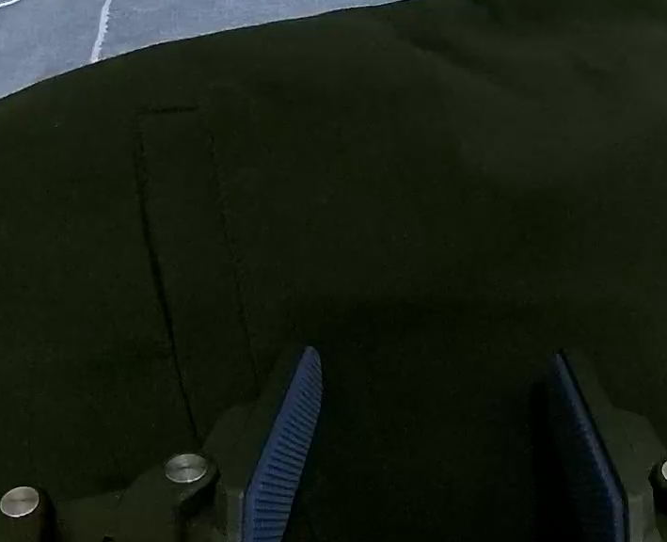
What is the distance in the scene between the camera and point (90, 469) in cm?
11.0

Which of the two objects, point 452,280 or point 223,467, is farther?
point 452,280

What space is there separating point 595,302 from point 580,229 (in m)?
0.021

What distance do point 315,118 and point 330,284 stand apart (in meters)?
0.047

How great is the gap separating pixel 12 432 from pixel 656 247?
0.166 metres

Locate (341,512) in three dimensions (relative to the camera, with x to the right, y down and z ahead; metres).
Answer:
(0.000, 0.049, 0.110)

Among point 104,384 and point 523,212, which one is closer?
point 104,384

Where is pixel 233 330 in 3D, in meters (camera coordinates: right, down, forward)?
(-0.022, 0.013, 0.125)

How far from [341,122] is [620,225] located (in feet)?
0.263

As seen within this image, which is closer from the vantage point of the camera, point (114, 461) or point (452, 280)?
point (114, 461)

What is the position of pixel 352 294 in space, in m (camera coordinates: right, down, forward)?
(0.004, 0.005, 0.130)

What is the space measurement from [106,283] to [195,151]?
40mm

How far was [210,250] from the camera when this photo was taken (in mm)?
132

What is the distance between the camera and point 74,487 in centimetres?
10.7

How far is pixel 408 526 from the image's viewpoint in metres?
0.109

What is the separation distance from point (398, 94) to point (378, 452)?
96 millimetres

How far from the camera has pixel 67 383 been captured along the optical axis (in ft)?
0.386

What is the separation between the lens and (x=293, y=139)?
0.146m

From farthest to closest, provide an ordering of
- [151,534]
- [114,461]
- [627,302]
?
[627,302], [114,461], [151,534]

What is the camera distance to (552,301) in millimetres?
132

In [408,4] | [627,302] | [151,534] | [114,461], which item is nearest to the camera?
[151,534]

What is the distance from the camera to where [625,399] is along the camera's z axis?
0.395ft

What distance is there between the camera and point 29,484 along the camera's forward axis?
106 millimetres
